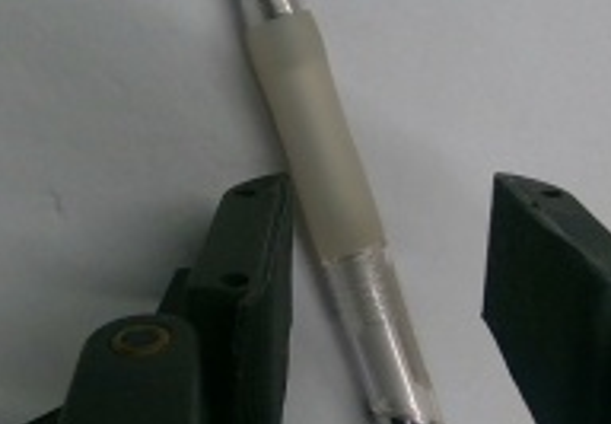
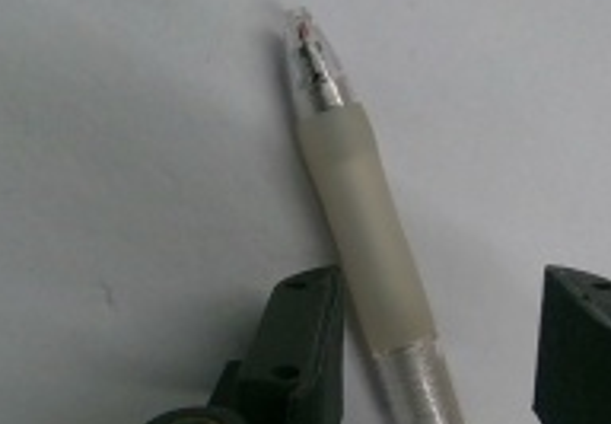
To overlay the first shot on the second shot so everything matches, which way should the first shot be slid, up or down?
Down
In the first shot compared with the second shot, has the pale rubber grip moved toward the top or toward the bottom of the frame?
Toward the top
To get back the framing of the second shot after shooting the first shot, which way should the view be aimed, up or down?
Up
